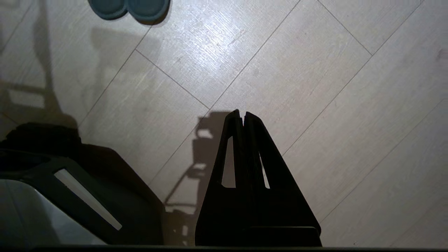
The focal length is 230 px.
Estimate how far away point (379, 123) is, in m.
0.514
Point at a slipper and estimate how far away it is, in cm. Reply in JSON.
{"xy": [147, 11], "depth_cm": 42.6}
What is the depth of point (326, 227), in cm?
57.2
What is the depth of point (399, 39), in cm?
47.5
